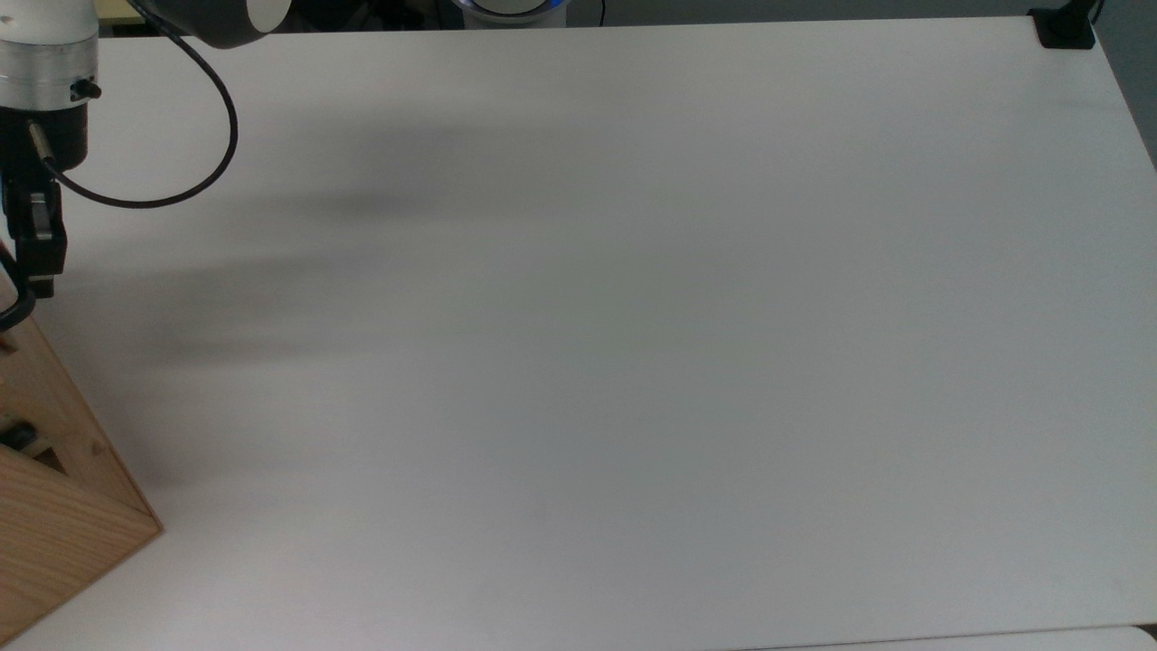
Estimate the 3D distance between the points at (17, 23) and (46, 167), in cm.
10.7
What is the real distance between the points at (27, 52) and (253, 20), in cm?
13.7
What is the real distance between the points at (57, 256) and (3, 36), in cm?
16.4
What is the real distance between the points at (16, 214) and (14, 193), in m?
0.016
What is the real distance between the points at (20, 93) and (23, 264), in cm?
13.5
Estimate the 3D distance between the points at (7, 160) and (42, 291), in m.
0.129
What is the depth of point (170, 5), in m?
0.544
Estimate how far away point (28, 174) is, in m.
0.563
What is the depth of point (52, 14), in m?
0.505
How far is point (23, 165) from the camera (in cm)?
55.7
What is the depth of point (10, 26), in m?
0.494
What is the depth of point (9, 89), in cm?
51.6
